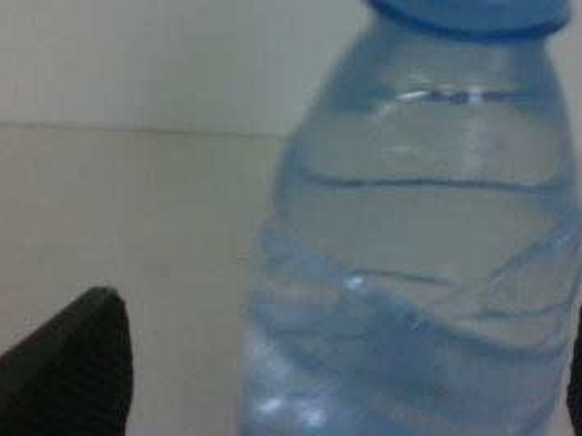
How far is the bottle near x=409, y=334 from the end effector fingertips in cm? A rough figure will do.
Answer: 15 cm, roughly.
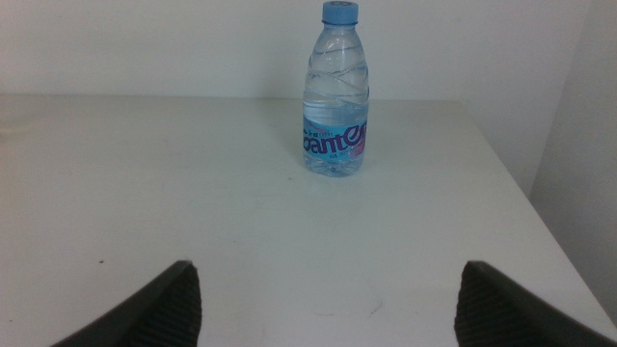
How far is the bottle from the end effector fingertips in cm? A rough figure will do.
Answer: 31 cm, roughly.
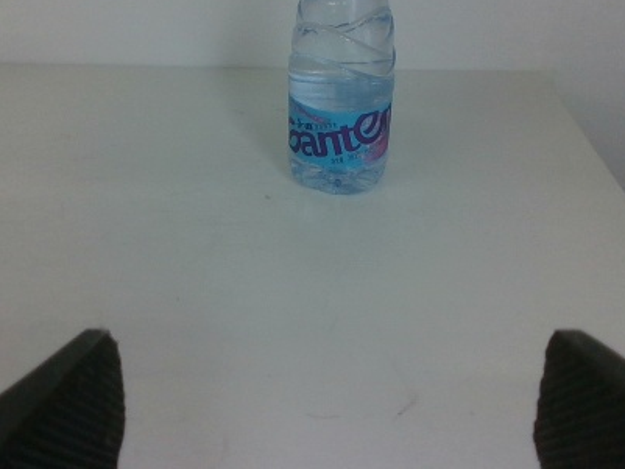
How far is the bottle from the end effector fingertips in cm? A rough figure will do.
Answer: 31 cm, roughly.
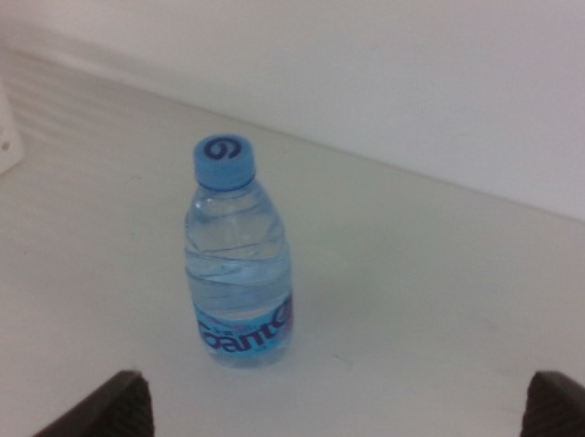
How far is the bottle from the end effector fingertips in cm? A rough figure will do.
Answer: 24 cm, roughly.
